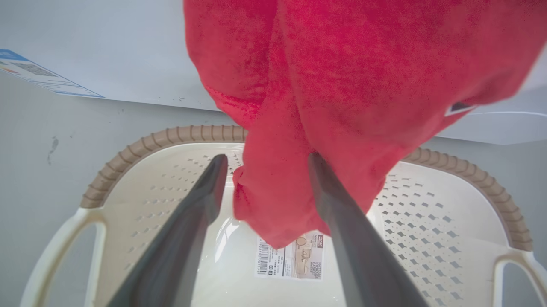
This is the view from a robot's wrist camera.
1. Need depth of the point at (497, 154) from the camera.
A. 95.6 cm
B. 30.0 cm
C. 53.6 cm
D. 16.8 cm
B.
2. Which object lies further away from the lens, the point at (183, 62) or the point at (101, 14)?
A. the point at (101, 14)
B. the point at (183, 62)
B.
3. Compute the norm of the vector from the point at (75, 36) to the point at (101, 14).
A. 2.1 cm
B. 1.4 cm
C. 3.2 cm
D. 4.9 cm
D.
4. Say whether the point at (39, 123) sits closer to the lens than the point at (460, 196) does.
A. Yes
B. No
B.
5. Is the point at (163, 49) less than 29 cm away from where the picture was taken?
A. Yes
B. No
A.
6. Give the depth of the point at (75, 36) relative to the camera.
A. 14.3 cm
B. 6.9 cm
C. 20.6 cm
D. 9.9 cm
A.
